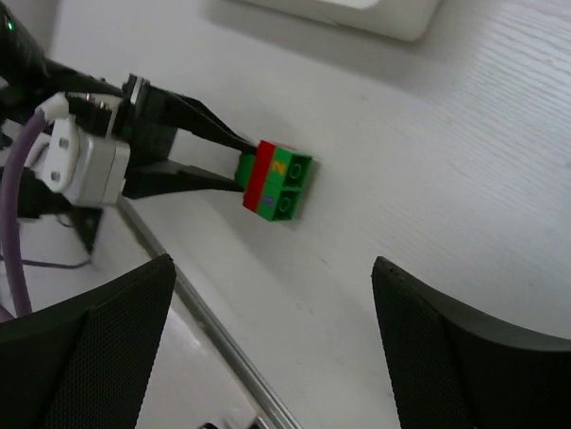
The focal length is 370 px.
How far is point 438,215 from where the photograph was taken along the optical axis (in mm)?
281

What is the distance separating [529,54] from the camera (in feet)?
0.796

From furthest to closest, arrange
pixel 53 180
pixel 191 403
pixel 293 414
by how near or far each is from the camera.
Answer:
pixel 191 403 > pixel 293 414 > pixel 53 180

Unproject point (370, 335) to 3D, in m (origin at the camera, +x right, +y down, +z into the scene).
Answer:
(0.074, 0.106, 0.319)

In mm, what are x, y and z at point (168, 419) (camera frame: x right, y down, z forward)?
(-165, 288, 511)

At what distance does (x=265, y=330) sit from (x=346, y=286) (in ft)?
0.382

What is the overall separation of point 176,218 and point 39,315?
16.42 inches

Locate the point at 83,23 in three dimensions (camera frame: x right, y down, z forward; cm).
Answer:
(-35.9, -33.9, 66.1)

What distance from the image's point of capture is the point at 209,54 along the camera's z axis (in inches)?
17.56

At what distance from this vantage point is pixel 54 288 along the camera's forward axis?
784 mm

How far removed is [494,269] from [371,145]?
135 mm

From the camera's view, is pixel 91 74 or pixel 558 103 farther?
pixel 91 74

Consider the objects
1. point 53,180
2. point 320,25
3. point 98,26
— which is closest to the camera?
point 53,180

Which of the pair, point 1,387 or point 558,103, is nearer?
point 1,387

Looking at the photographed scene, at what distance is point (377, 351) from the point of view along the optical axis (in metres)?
0.315

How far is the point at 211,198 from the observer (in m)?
0.448

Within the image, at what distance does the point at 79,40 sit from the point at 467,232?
2.386 ft

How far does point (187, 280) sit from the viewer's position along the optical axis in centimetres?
48.4

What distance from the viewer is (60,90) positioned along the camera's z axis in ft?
0.898

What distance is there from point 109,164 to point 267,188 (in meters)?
0.144

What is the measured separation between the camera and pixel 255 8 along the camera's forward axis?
15.64 inches

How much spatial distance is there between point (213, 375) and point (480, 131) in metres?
0.389

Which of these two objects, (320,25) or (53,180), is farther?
(320,25)
